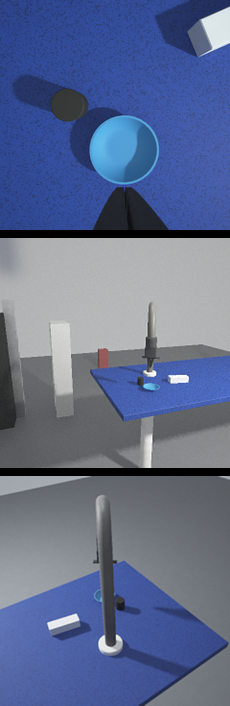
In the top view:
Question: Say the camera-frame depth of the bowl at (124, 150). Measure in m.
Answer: It's about 0.264 m away.

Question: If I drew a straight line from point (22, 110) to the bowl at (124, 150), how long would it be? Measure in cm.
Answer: Roughly 16.0 cm.

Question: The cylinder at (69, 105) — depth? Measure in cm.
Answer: Roughly 21.5 cm.

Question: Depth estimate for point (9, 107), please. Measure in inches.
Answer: 10.2 in, roughly.

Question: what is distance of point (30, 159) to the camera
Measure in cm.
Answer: That's 26.4 cm.

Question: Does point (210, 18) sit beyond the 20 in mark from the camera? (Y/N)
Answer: N.

